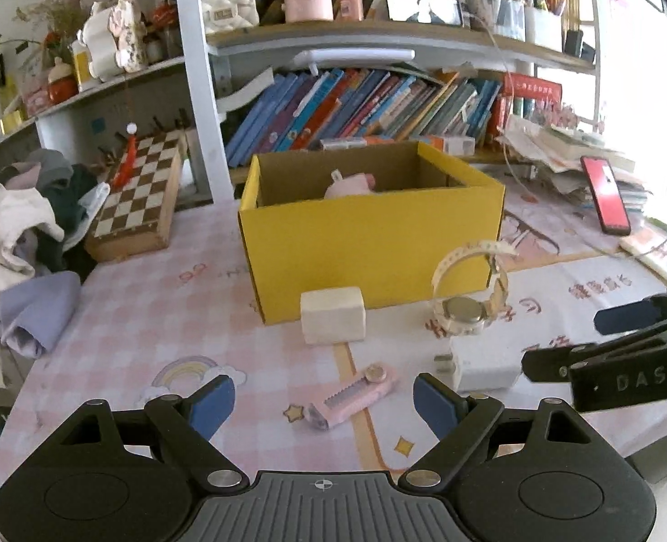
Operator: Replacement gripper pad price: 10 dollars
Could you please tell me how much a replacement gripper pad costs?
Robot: A replacement gripper pad costs 10 dollars.
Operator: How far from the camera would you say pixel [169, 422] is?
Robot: 7.5 cm.
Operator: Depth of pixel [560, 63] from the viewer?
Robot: 60.9 cm.
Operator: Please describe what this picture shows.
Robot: A black robotic gripper faces a cluttered table covered with a pink and white cloth, with various small items on it and shelves behind.
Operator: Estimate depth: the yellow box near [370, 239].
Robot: 28.5 cm.
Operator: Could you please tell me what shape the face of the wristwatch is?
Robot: The watch face is round.
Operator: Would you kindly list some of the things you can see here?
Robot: Box, watch, books, phone, chessboard, white blocks, gripper
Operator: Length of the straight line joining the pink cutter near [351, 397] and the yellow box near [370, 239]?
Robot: 13.1 cm.
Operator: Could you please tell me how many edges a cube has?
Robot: A cube has 12 edges.
